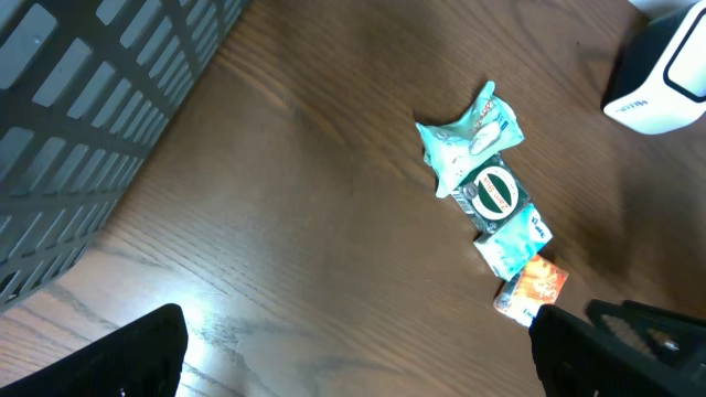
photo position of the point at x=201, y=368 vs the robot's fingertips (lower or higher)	lower
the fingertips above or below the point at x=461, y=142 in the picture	below
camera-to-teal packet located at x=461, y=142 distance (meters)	0.35
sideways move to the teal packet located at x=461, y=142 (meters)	0.10 to the right
